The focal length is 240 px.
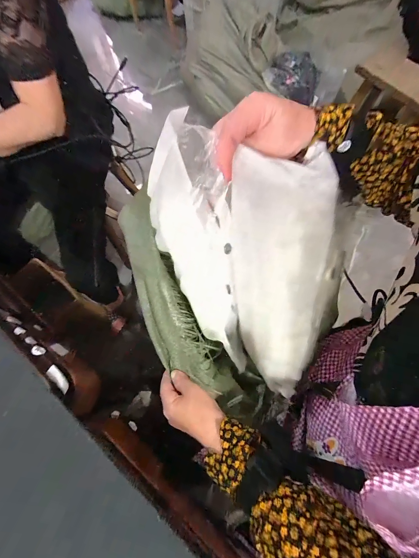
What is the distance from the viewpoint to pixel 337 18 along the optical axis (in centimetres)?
113.7

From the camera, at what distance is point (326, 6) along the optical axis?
3.990ft

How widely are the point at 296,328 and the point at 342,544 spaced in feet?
0.647

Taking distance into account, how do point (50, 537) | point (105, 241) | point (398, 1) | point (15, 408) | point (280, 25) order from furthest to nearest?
1. point (280, 25)
2. point (398, 1)
3. point (105, 241)
4. point (15, 408)
5. point (50, 537)

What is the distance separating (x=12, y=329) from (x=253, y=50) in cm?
174.0

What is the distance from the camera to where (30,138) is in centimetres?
50.8

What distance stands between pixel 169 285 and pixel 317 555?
33.1 cm

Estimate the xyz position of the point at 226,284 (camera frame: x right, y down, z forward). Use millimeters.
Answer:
(24, 9, 360)

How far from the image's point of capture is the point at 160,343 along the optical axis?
0.396m

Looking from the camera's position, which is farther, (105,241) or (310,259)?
(105,241)

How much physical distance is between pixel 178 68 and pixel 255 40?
68.0cm

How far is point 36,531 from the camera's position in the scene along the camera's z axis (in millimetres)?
239

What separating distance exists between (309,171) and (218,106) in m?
1.495

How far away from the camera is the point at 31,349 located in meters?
0.287

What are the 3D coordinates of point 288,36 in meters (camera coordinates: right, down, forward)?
(0.421, -1.289, 1.296)

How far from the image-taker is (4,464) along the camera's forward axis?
28.0 centimetres

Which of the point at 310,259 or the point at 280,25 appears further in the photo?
the point at 280,25

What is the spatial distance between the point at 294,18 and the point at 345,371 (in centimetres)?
175.7

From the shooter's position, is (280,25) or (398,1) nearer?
(398,1)

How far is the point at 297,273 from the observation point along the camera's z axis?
10.47 inches

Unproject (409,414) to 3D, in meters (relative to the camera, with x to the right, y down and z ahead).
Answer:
(0.168, 0.114, 0.205)

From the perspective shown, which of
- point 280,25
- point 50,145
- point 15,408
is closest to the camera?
point 15,408

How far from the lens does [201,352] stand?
1.256 feet
